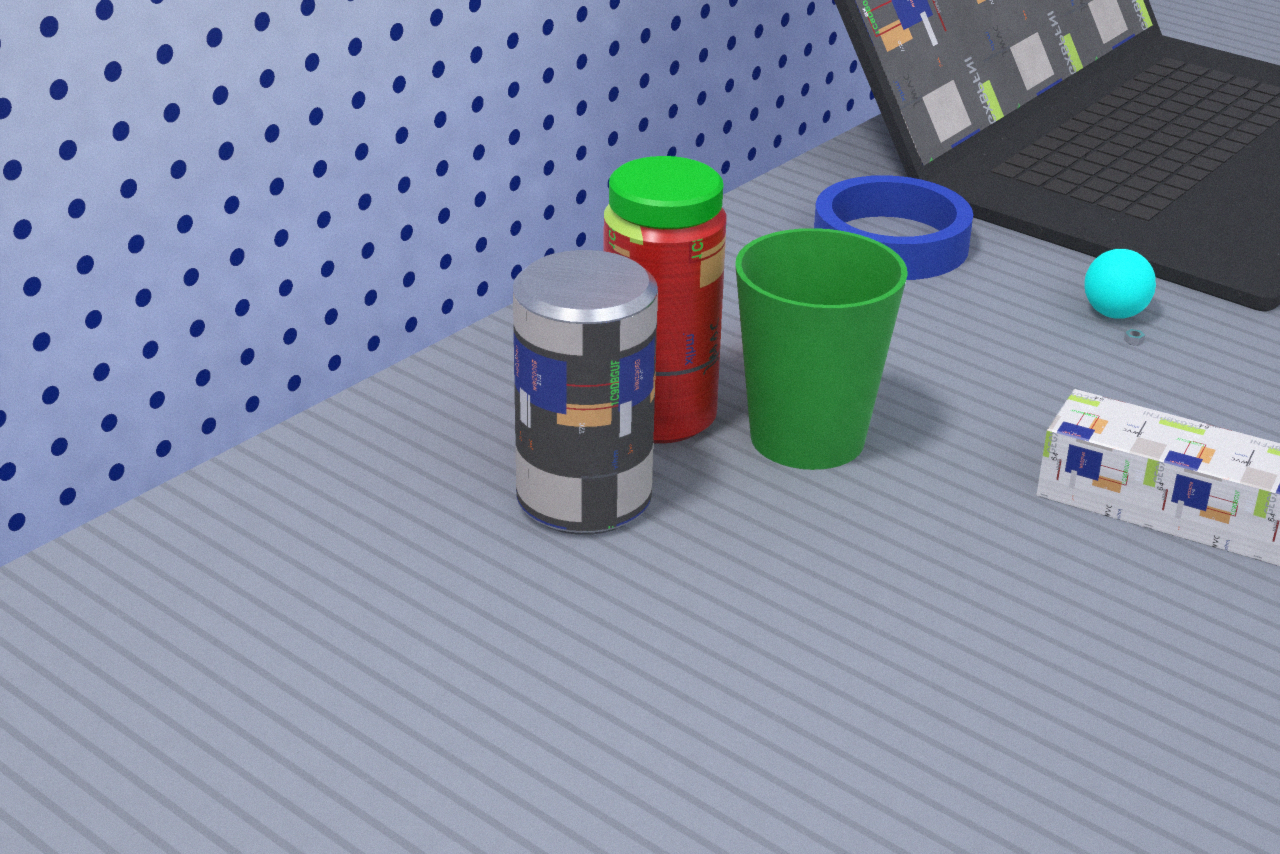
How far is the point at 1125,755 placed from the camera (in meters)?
0.784

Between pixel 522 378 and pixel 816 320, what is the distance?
0.142m

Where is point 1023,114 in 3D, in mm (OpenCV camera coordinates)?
(264, -215, 1312)

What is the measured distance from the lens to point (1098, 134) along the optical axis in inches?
50.82

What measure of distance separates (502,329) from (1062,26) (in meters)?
0.530

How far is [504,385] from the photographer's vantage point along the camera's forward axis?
3.355 ft

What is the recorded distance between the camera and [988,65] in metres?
1.292

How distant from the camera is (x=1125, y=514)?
92.4 centimetres

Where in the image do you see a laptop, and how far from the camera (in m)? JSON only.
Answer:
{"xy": [1087, 130], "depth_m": 1.299}

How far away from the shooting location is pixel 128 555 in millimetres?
887

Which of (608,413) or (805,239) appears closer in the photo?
(608,413)

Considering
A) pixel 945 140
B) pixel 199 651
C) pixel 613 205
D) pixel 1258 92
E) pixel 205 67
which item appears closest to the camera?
pixel 199 651

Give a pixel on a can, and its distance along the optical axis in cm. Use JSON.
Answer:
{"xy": [584, 390], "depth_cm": 86.0}

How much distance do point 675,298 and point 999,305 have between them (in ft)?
0.873

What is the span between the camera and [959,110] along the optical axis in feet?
4.136

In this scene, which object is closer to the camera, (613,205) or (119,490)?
(613,205)

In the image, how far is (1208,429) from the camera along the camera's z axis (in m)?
0.924

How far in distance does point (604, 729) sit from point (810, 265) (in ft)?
0.962

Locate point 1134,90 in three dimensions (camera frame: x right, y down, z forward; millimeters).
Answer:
(353, -240, 1360)
